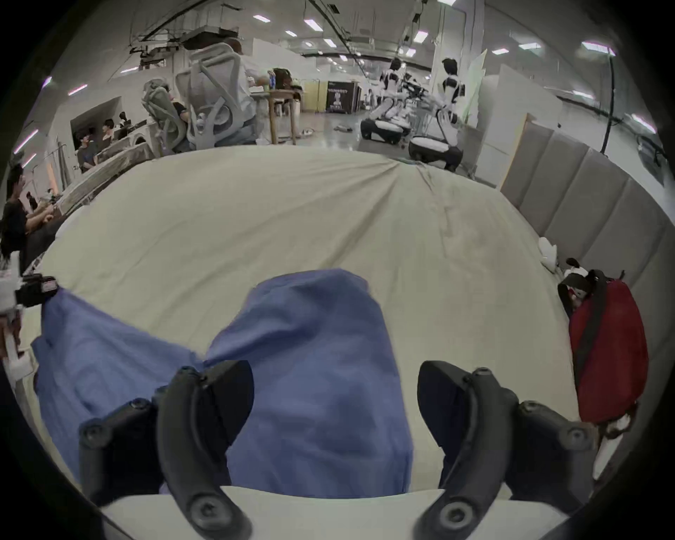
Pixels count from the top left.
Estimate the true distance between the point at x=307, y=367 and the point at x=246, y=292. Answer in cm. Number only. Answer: 11.3
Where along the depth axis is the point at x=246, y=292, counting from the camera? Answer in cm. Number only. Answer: 21.7
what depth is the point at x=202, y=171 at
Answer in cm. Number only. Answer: 48.3
